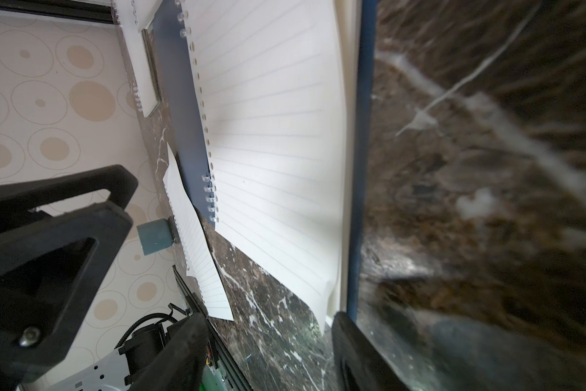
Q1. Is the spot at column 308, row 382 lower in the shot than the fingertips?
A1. Yes.

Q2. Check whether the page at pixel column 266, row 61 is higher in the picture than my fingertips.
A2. Yes.

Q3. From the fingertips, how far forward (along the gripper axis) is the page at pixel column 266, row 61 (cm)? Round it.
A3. 6 centimeters.

